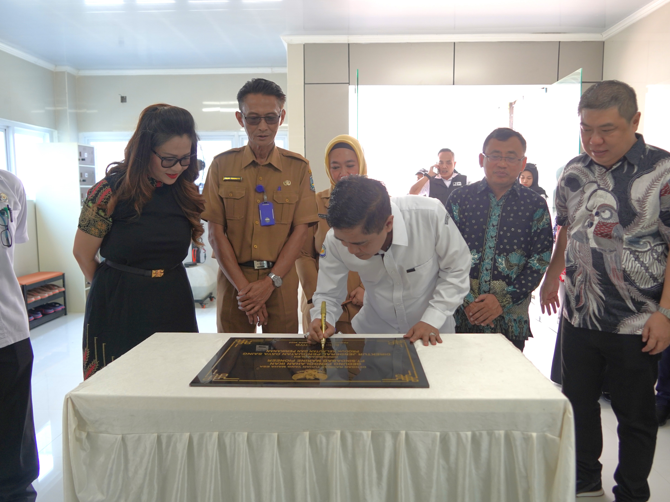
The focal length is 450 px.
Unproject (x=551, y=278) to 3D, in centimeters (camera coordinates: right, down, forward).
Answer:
(98, 12, 207)

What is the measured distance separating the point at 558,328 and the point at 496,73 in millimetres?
3101

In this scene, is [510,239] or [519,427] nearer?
[519,427]

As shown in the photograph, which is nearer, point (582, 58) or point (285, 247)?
point (285, 247)

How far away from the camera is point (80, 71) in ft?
21.1

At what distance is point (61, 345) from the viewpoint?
4392 mm

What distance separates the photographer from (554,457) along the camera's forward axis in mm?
1108

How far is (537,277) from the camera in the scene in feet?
6.20

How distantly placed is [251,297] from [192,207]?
1.55 ft

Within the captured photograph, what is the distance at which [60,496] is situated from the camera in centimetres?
203

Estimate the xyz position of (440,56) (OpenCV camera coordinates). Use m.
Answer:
(1.16, -2.14, 4.99)

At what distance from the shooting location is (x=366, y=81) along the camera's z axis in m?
5.04

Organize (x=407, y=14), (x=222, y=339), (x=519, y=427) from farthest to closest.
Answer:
(x=407, y=14) → (x=222, y=339) → (x=519, y=427)

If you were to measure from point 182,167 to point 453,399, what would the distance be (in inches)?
50.9

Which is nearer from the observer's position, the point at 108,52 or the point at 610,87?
the point at 610,87

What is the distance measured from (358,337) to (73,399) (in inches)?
33.5

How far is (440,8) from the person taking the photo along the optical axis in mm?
4175

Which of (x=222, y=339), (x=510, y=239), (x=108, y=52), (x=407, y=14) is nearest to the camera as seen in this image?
(x=222, y=339)

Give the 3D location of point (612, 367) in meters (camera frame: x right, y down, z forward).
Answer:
(1.07, 0.45, 1.75)

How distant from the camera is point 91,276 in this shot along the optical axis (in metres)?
1.80

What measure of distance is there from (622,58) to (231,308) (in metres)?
4.68

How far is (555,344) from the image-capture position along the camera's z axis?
3.46 m

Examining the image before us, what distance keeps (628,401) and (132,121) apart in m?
6.76
